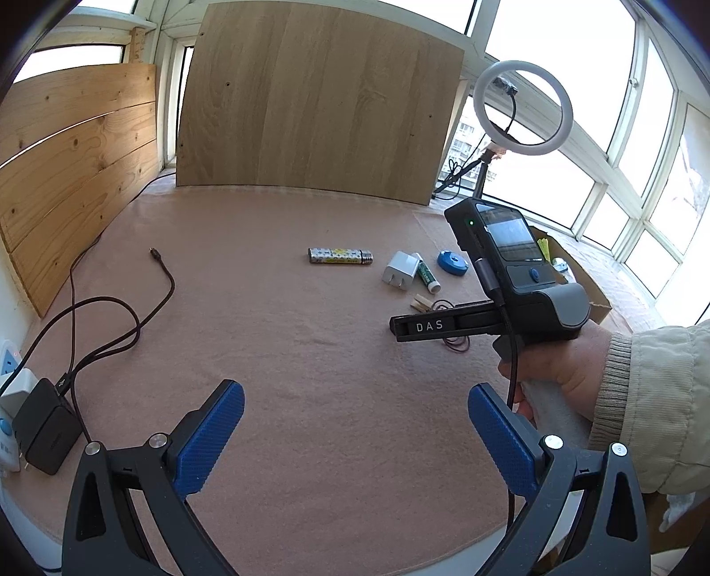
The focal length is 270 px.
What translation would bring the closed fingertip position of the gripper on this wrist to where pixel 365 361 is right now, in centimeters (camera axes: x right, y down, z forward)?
(0.8, 1.9, 11.1)

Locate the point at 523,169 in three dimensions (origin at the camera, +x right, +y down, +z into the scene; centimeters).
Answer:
(58.5, -46.6, 74.2)

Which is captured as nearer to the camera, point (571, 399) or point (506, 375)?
point (571, 399)

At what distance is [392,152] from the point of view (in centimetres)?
50.2

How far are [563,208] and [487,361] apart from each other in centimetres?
109.0

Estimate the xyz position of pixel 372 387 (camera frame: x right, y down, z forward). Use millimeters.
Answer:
(13, 73, 222)

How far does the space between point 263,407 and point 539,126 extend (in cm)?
95.1

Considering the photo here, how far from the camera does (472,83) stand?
0.462 m

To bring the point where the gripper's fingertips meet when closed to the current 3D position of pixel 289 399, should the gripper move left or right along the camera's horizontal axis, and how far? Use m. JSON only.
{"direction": "left", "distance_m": 0.052}

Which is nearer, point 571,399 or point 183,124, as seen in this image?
point 571,399

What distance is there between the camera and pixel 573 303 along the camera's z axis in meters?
0.140

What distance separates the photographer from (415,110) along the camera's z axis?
0.457m

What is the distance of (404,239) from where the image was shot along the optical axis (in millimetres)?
432

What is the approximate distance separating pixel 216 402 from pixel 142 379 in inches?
6.02

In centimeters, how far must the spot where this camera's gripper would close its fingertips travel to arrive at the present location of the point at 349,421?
8.7

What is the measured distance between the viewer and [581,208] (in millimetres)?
895

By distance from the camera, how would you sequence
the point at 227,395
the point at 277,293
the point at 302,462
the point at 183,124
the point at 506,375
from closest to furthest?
the point at 227,395 < the point at 302,462 < the point at 506,375 < the point at 277,293 < the point at 183,124

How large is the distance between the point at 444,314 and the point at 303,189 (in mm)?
416

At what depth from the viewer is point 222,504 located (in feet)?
0.410

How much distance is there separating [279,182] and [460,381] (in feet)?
1.536

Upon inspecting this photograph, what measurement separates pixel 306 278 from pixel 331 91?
38.5cm

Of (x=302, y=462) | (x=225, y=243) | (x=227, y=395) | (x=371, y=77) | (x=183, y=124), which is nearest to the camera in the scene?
(x=227, y=395)

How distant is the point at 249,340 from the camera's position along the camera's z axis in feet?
0.744

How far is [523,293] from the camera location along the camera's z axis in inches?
5.76

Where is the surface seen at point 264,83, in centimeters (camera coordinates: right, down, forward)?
(-17.0, -40.2, 36.2)

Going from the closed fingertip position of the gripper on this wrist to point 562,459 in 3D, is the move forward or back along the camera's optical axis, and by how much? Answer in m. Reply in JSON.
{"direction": "back", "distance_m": 0.079}

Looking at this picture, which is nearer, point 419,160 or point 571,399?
point 571,399
